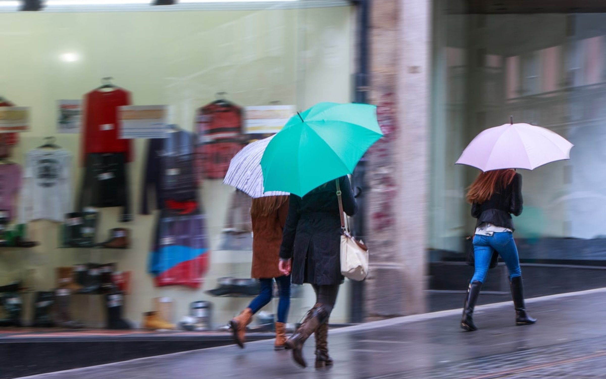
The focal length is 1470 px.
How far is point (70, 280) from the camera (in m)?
15.070
